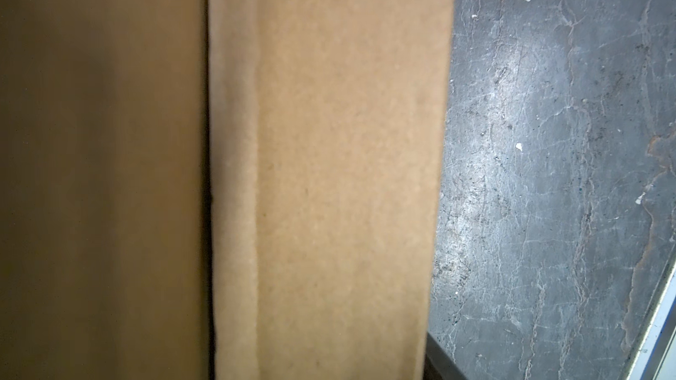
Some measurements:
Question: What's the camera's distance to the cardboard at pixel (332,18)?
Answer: 5.3 cm

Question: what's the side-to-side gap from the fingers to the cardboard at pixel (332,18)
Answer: right by 0.4 cm

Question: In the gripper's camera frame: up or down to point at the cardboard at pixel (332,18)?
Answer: up

